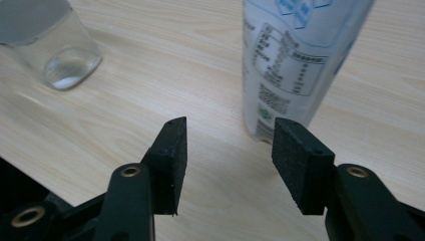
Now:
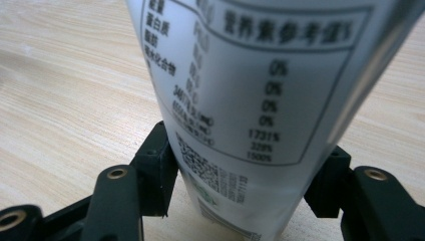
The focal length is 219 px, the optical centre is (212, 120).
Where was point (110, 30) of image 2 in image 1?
[168, 10]
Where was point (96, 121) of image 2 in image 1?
[176, 81]
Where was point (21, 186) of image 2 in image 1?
[142, 119]
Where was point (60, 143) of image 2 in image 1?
[157, 95]
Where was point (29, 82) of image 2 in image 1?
[122, 54]
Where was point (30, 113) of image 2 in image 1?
[130, 76]
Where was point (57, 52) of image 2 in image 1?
[133, 30]
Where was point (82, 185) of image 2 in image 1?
hidden
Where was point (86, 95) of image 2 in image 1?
[164, 63]
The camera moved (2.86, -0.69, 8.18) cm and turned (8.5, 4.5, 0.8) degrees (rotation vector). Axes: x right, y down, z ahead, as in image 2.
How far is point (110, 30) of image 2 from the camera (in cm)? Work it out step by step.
Same point in image 1: (168, 10)
Lens distortion: small
Without the rotation = (168, 10) rotated by (-8.5, -4.5, -0.8) degrees = (152, 47)
Disparity in x = 152 - 110 = 42 px
Pixels from centre = 152 - 212 = -60 px
Depth = (focal length · move right - pixels from centre · move ahead) / disparity = (219 · 2.86 - (-60) · 8.18) / 42 = (626.34 - (-490.8)) / 42 = 1117.14 / 42 = 26.6 cm
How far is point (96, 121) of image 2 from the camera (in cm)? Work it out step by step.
Same point in image 1: (176, 81)
Lens distortion: small
Without the rotation = (176, 81) rotated by (-8.5, -4.5, -0.8) degrees = (158, 114)
Disparity in x = 158 - 96 = 62 px
Pixels from centre = 158 - 212 = -54 px
Depth = (focal length · move right - pixels from centre · move ahead) / disparity = (219 · 2.86 - (-54) · 8.18) / 62 = (626.34 - (-441.72)) / 62 = 1068.06 / 62 = 17.2 cm
